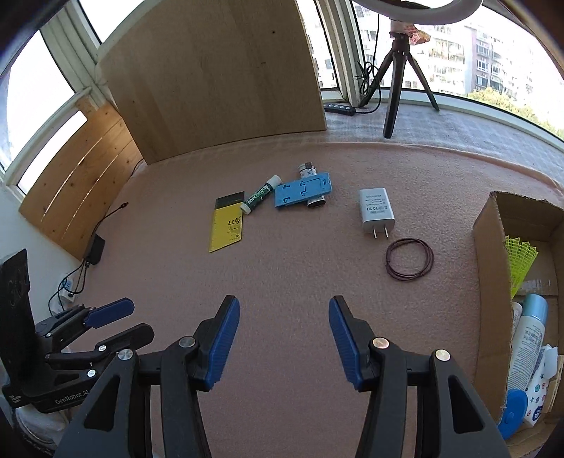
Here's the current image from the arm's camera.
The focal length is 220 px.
The spot at pixel (247, 253) vs the spot at pixel (231, 109): is the first one farther from the camera? True or false? -> false
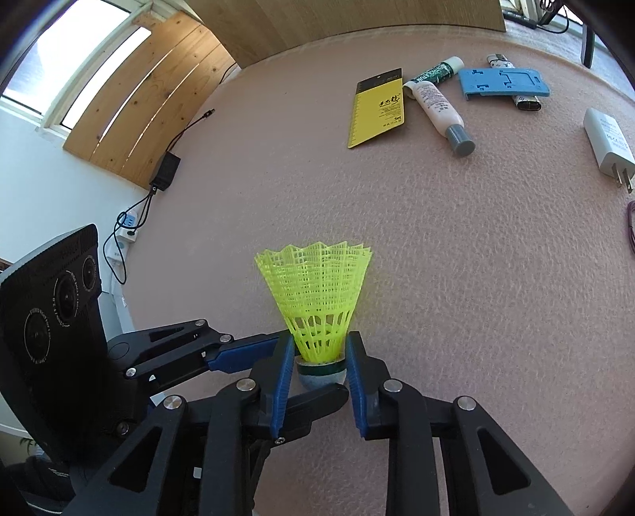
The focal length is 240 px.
The spot at pixel (301, 208) vs the spot at pixel (299, 420): is the first one farther from the camera? True or false? -> true
